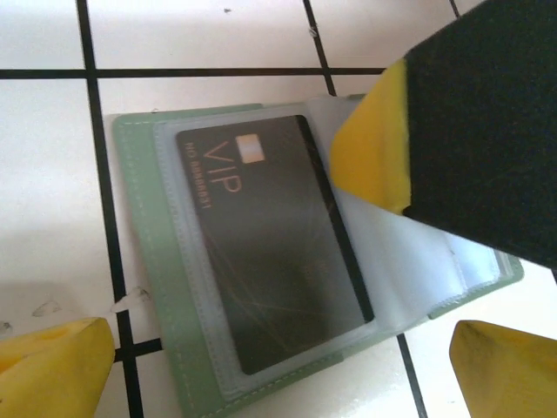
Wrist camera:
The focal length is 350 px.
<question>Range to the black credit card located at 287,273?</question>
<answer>approx. 12.7 centimeters</answer>
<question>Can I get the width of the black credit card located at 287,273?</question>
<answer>approx. 5.4 centimeters</answer>
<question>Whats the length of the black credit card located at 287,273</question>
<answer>approx. 9.0 centimeters</answer>
